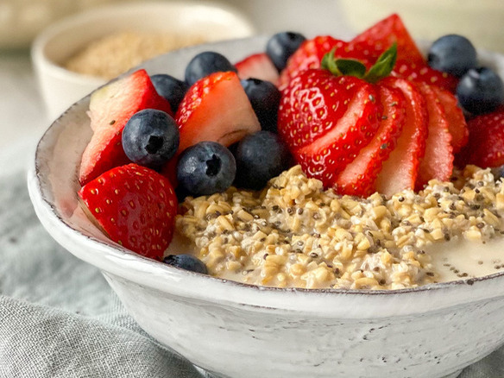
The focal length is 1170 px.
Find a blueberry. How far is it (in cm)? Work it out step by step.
Location: (150, 138)
Edges: (144, 166), (156, 110)
Size in the image = √((156 − 144)² + (166 − 110)²) = 57 px
Physical size ≈ 1.6 cm
Distance from the camera = focal length × physical size / size in the image = 1170 × 1.6 / 57 = 32.8 cm
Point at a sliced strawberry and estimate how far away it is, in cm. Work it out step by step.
Location: (406, 142)
Edges: (396, 192), (412, 85)
Size in the image = √((412 − 396)² + (192 − 85)²) = 108 px
Physical size ≈ 3.2 cm
Distance from the camera = focal length × physical size / size in the image = 1170 × 3.2 / 108 = 34.7 cm
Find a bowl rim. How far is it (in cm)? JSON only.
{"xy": [196, 279], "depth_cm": 27.6}
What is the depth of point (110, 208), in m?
0.308
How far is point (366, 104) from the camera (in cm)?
33.8
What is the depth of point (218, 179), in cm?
33.0
